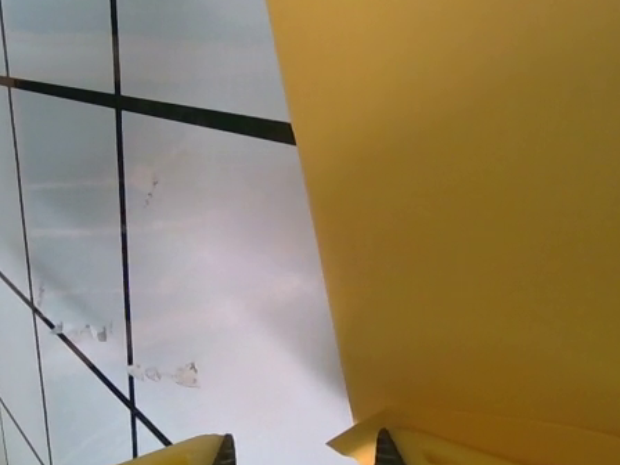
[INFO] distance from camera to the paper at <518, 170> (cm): 7
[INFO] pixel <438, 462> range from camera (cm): 8
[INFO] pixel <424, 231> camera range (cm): 8
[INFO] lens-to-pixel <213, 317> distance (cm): 13
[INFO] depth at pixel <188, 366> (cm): 15
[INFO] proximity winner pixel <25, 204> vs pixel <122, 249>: pixel <122, 249>
